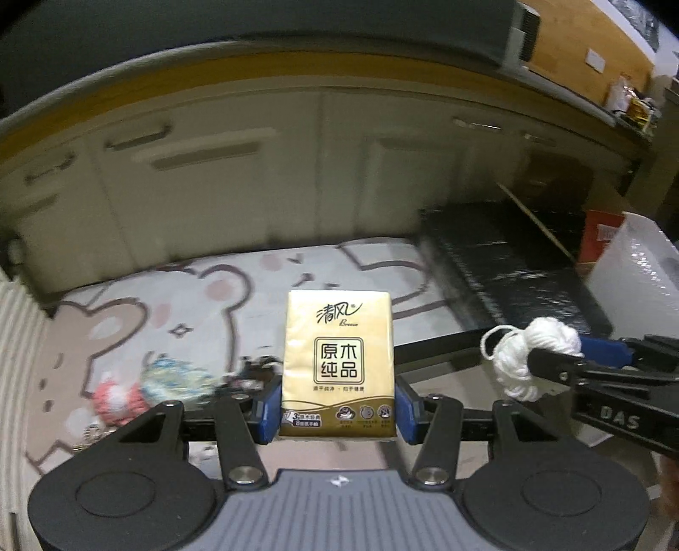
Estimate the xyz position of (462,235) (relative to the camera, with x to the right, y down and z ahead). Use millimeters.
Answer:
(214, -128, 507)

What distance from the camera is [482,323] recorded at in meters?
0.431

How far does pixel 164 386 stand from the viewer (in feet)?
1.048

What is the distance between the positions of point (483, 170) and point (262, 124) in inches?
16.51

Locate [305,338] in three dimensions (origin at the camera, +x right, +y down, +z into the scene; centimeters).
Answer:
(-1.5, 1.3, 14.2)

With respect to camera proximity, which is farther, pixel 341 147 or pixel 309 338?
pixel 341 147

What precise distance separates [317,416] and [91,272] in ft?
1.934

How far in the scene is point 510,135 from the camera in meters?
0.470

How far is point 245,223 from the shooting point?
0.510 metres

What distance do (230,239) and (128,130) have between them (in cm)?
26.6

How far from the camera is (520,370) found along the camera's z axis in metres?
0.183

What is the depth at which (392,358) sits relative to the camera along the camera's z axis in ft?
0.458

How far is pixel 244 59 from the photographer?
0.275 metres

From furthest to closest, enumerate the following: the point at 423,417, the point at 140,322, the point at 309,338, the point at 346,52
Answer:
the point at 140,322
the point at 346,52
the point at 309,338
the point at 423,417

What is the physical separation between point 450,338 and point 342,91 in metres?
0.373

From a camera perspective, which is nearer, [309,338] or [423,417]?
[423,417]

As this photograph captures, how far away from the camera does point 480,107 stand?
0.416 meters

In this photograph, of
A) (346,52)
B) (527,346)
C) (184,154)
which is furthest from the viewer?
(184,154)

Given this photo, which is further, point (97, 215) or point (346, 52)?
point (97, 215)

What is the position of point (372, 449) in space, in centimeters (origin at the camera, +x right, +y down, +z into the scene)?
(4.0, 16.5, 34.7)

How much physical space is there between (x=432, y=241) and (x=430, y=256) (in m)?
0.029

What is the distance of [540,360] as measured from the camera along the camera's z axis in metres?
0.167

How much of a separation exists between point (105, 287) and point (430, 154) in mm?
642
